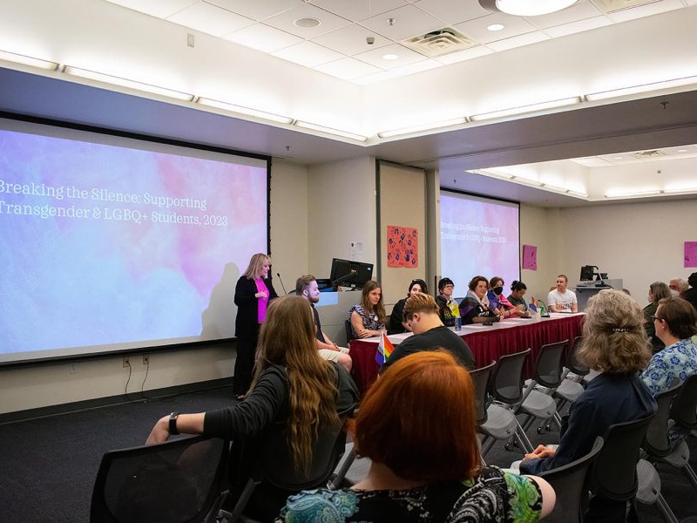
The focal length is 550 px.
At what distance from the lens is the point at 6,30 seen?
4214 mm

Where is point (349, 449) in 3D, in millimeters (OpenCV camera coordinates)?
(7, 992, 2930)

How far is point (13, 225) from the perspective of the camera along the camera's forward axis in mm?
5168

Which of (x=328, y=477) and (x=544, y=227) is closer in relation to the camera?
(x=328, y=477)

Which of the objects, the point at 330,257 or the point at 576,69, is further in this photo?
the point at 330,257

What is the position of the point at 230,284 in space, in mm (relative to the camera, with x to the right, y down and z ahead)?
(-1445, 283, 6833)

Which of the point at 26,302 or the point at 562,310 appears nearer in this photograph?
the point at 26,302

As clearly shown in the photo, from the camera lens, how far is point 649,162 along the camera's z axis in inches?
435

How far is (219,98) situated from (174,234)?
1.66 metres

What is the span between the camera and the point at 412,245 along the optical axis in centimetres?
784

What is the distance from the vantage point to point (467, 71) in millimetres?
6049

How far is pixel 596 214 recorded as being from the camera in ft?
41.5

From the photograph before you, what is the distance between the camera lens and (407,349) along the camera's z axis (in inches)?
128

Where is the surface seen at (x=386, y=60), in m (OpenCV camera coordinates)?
(0.41, -2.19, 6.03)

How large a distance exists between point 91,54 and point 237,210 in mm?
2565

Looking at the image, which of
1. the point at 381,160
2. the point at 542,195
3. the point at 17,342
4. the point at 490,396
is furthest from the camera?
the point at 542,195

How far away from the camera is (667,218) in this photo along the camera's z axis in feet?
38.0

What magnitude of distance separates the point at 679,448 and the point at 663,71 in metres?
3.50

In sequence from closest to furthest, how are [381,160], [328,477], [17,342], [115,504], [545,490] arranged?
[545,490] → [115,504] → [328,477] → [17,342] → [381,160]

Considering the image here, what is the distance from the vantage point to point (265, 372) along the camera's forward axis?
2078 mm

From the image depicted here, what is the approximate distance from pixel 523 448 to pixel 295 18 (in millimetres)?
4087

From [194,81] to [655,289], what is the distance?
16.2ft

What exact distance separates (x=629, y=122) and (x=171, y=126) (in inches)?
190
